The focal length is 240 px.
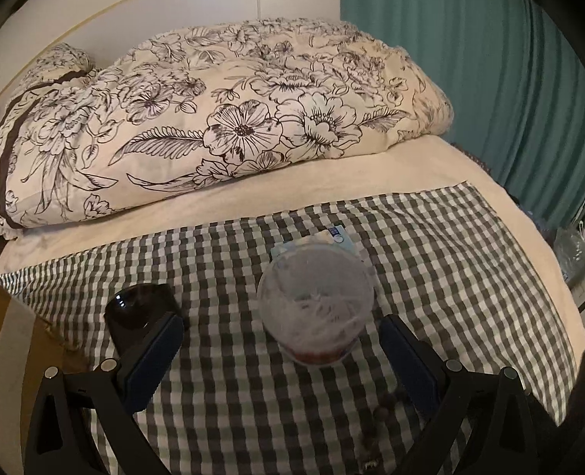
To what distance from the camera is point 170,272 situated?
0.223 meters

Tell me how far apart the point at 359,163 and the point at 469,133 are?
156.9 centimetres

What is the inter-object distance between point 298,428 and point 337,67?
0.478 m

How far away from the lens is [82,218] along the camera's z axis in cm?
25.6

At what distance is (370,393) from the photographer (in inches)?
5.72

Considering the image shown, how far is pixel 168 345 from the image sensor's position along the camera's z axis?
87 mm

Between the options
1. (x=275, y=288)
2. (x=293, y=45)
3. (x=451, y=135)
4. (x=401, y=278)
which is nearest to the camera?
(x=275, y=288)

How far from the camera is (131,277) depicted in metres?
0.217

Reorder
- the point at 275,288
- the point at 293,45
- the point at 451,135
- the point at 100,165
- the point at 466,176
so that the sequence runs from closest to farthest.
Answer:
the point at 275,288 < the point at 100,165 < the point at 466,176 < the point at 293,45 < the point at 451,135

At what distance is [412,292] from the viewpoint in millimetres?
198

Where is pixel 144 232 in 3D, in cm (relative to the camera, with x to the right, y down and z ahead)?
(-19.0, -0.8, 26.4)

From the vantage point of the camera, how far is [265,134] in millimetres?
291

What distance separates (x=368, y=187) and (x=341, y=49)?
0.299 metres

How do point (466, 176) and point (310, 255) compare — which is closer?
point (310, 255)

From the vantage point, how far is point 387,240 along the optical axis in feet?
0.764

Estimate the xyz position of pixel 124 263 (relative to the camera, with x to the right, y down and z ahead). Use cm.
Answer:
(-19.5, 2.9, 22.8)

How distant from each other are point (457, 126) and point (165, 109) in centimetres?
168.2

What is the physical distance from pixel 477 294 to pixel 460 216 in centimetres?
11.4

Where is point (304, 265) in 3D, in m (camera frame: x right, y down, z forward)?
(0.007, 0.015, 0.128)

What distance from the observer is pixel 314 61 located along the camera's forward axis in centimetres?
33.6

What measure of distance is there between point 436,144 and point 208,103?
456 millimetres

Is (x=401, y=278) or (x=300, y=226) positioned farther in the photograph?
(x=300, y=226)

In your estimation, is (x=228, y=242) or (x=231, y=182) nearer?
(x=228, y=242)
